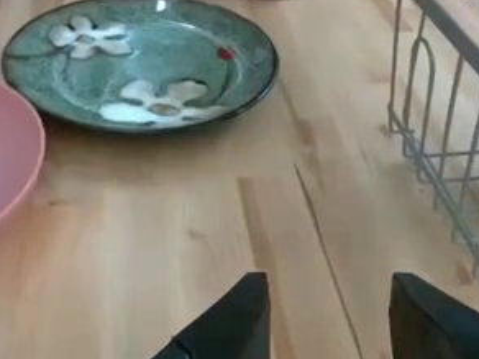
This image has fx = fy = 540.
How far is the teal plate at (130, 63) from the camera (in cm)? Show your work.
Actual span: about 20.9 cm
Edge pixels: (2, 63), (276, 63)
Span in pixels = 276 - 2 = 274 px
Depth = focal length * actual span / span in pixels = 540 * 20.9 / 274 = 41.2 cm
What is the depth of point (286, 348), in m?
0.28
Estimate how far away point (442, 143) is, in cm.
42.7
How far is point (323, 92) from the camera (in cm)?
46.0
